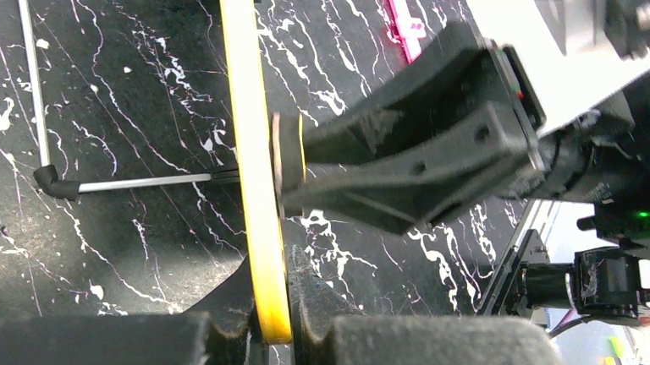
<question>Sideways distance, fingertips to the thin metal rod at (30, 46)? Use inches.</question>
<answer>It's 5.9 in left.</answer>
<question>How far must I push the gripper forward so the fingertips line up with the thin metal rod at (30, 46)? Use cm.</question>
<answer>Approx. 12.7 cm.</answer>
